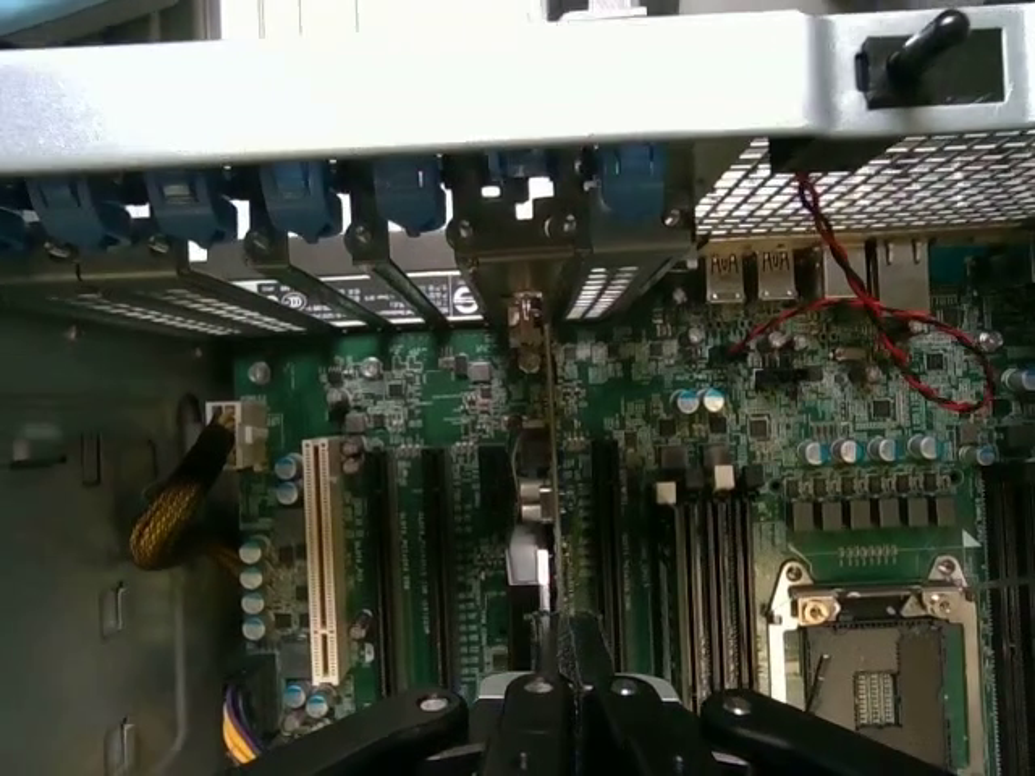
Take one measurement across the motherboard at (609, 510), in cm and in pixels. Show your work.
Physical size ~ 28.0 cm
Edges: (240, 510), (1006, 510)
Size in pixels = 1006 - 240 = 766 px
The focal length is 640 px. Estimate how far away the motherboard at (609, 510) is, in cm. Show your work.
Depth = focal length * physical size / size in pixels = 640 * 28.0 / 766 = 23.4 cm
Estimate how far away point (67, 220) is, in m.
0.114
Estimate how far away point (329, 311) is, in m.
0.200
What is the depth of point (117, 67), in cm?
8.5
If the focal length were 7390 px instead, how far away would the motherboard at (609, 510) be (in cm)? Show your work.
Depth = focal length * physical size / size in pixels = 7390 * 28.0 / 766 = 270.1 cm
